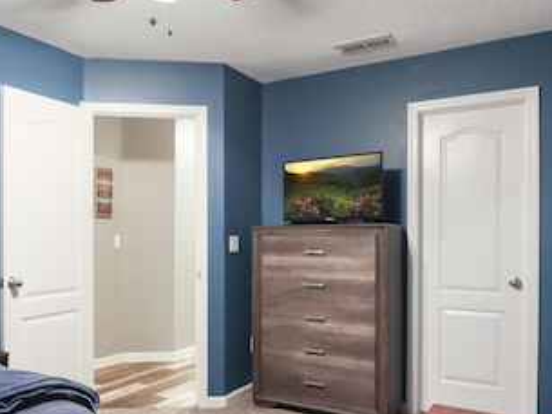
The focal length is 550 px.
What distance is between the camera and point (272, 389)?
384cm

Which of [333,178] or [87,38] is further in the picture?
[333,178]

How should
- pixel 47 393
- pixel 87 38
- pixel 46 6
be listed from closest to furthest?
pixel 47 393 → pixel 46 6 → pixel 87 38

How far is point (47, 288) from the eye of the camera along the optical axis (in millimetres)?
3101

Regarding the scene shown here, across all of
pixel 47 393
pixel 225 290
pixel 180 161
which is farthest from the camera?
pixel 180 161

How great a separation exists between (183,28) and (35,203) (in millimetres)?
1374

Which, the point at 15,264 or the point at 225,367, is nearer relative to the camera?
the point at 15,264

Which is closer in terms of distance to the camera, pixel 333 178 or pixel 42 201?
pixel 42 201

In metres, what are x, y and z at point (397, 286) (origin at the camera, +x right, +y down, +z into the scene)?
(0.77, 0.54, 3.91)

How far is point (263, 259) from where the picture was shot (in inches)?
154

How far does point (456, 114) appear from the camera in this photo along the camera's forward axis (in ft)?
13.3

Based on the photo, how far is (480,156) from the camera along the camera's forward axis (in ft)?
13.0

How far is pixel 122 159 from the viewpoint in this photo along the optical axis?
16.9 feet

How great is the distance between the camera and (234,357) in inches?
159

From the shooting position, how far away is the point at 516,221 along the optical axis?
12.6 feet

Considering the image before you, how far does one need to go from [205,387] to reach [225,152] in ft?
5.53

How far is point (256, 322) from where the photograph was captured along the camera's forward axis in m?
3.89

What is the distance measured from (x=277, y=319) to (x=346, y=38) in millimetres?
1890

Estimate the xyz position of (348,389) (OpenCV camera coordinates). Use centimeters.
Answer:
(44, 118, 366)

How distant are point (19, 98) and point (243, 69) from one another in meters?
1.79

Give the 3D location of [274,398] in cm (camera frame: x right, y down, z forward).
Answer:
(-3, 133, 383)

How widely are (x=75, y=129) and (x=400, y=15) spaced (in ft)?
6.65

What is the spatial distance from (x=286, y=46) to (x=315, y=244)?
132 cm
